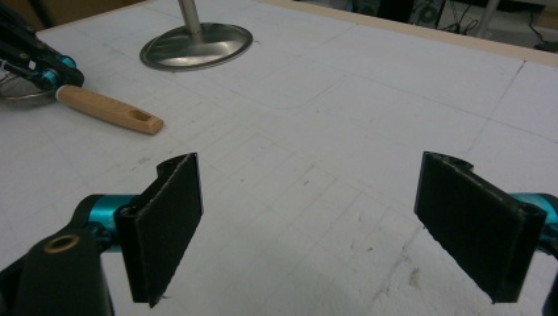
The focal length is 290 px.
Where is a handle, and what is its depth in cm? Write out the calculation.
Pixel: (109, 108)
Edges: (105, 122), (113, 99)
Size in pixels = √((113 - 105)² + (122 - 99)²) = 24 px
Real size ≈ 2.2 cm
Depth = focal length · real size / size in pixels = 290 · 2.2 / 24 = 26.6 cm
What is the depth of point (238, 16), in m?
0.460
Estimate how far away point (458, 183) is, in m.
0.082
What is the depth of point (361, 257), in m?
0.154
